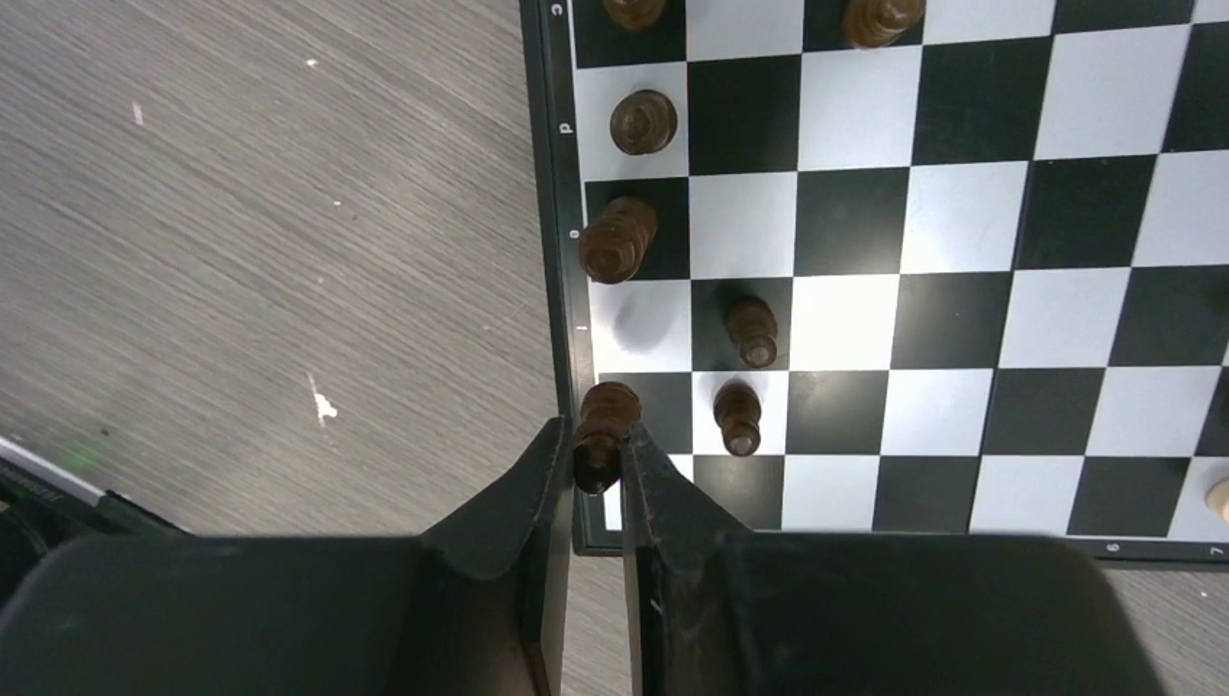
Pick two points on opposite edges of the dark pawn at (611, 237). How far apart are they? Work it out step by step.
Real size ≈ 1.5 cm
Endpoints: (589, 226), (644, 254)
Apparent size = √((644 − 589)² + (254 − 226)²) = 62 px
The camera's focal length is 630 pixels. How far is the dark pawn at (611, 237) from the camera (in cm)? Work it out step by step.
Depth = focal length × real size ÷ apparent size = 630 × 1.5 ÷ 62 = 15.2 cm
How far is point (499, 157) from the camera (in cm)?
20.8
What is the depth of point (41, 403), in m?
0.268
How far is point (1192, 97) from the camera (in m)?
0.164
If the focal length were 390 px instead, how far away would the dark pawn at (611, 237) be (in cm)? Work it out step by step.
Depth = focal length × real size ÷ apparent size = 390 × 1.5 ÷ 62 = 9.4 cm
